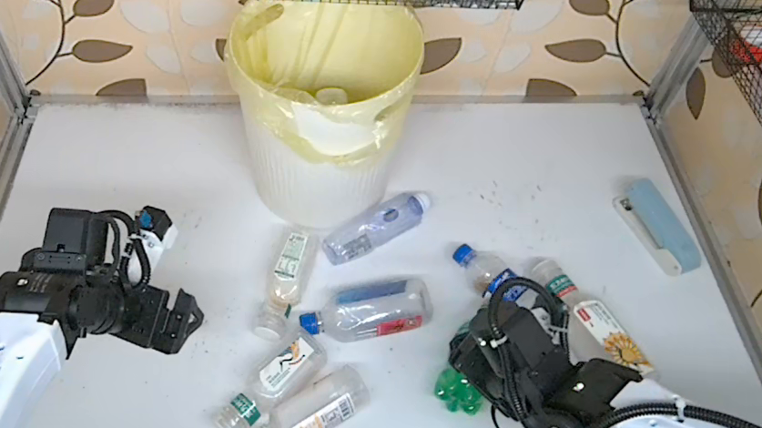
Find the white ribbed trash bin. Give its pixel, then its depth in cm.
(315, 162), 88.0 cm
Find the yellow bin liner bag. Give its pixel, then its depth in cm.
(334, 81), 108.3 cm
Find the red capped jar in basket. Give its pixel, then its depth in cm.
(760, 44), 82.0 cm
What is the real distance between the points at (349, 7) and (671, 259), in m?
0.596
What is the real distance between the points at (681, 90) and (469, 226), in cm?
49.6
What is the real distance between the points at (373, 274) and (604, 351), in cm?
32.2
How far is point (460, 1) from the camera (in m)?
0.900
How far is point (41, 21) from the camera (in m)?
1.129
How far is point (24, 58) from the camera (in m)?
1.203
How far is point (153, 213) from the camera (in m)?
0.753
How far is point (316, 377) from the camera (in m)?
0.875
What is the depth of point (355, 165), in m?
0.885
